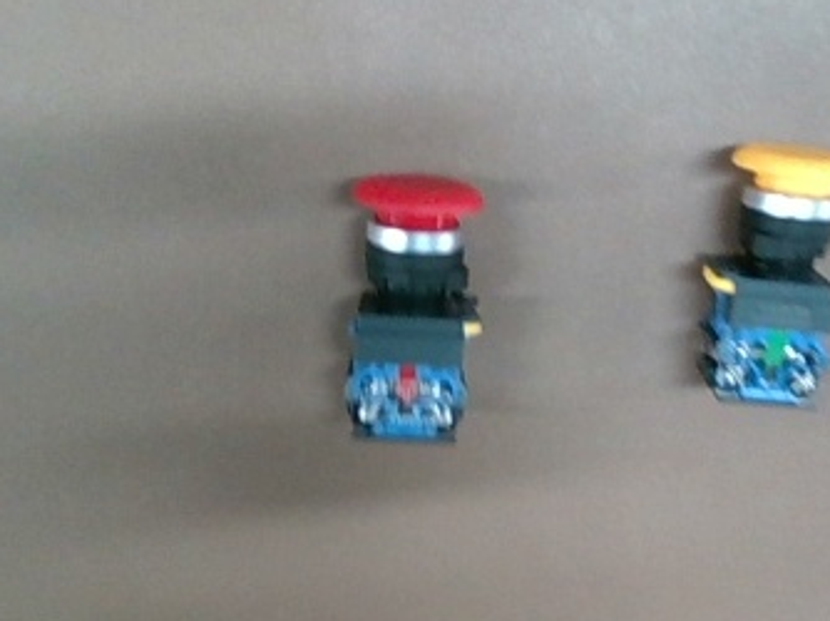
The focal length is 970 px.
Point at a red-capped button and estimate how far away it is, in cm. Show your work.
Pixel: (406, 199)
Edges: (359, 202), (483, 202)
Apparent size = 483 - 359 = 124 px
True size ~ 3.5 cm
Distance from the camera = focal length * true size / apparent size = 970 * 3.5 / 124 = 27.4 cm
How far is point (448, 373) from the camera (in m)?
0.29
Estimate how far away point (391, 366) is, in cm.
28.5
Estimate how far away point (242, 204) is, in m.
0.30
